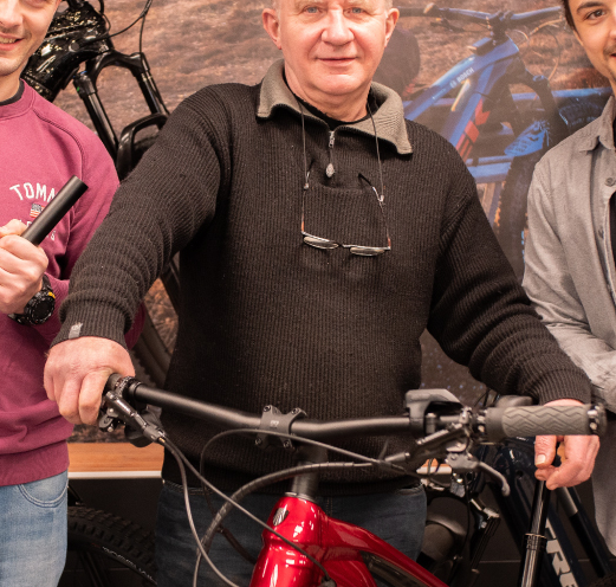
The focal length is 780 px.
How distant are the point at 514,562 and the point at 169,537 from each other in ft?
4.52

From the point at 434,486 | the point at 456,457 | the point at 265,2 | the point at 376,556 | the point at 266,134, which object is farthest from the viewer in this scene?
the point at 265,2

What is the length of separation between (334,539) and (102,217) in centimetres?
82

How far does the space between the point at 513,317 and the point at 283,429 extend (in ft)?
2.47

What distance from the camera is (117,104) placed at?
2633 mm

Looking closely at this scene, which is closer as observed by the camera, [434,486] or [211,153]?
[211,153]

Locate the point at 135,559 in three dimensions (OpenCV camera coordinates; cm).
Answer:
(-47, 72, 213)

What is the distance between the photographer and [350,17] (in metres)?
1.54

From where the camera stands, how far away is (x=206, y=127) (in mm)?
1496

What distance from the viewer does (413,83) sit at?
2692 millimetres

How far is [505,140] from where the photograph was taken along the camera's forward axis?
106 inches

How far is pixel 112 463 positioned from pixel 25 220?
125cm

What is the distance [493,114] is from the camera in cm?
269

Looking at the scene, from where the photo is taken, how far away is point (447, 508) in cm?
242

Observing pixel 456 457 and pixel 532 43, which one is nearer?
pixel 456 457

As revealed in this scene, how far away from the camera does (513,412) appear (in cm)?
94

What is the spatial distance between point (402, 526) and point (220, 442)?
42 cm

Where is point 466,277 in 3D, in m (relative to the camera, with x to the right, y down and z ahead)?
(0.33, -0.03, 1.62)

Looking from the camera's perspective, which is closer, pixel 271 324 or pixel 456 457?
pixel 456 457

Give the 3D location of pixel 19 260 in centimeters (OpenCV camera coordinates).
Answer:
(-47, -5, 127)

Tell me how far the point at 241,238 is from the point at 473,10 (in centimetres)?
164

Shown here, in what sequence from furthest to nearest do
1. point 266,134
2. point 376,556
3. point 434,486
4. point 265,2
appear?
point 265,2 > point 434,486 > point 266,134 > point 376,556

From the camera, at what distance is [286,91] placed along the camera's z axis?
1.59 m
